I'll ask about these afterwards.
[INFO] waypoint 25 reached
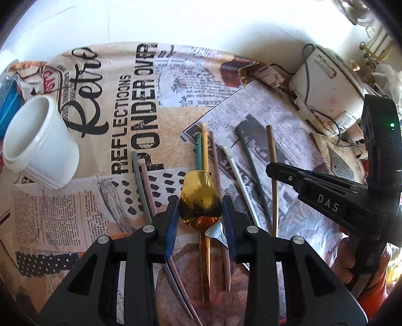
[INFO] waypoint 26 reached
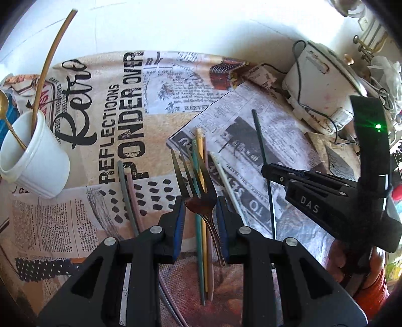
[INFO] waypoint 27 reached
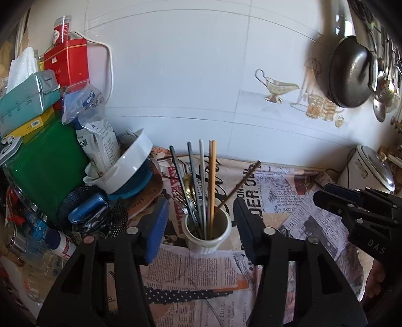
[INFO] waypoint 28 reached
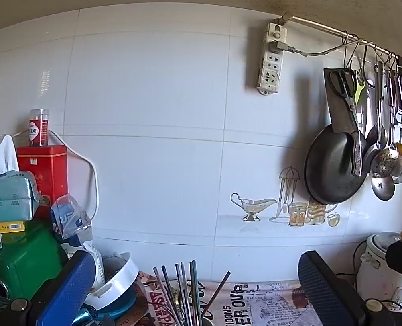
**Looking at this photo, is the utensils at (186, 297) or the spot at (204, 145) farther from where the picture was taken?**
Looks like the spot at (204, 145).

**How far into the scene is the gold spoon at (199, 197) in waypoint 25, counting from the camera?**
About 4.5 inches from the camera.

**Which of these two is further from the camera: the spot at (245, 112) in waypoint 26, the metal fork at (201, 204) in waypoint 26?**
The spot at (245, 112) in waypoint 26, I'd say.

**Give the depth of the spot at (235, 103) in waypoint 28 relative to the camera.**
It's 24.3 inches away.

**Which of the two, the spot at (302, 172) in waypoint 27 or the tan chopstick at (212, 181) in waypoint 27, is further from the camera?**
The spot at (302, 172) in waypoint 27 is the more distant one.

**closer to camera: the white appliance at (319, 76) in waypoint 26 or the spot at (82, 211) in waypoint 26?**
The closer one is the spot at (82, 211) in waypoint 26.

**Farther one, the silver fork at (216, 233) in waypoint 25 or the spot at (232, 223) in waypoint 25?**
The silver fork at (216, 233) in waypoint 25 lies farther out.

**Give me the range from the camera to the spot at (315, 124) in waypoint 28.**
The spot at (315, 124) in waypoint 28 sits about 25.0 inches away.

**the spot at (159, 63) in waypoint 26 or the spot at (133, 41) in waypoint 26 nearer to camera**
the spot at (133, 41) in waypoint 26

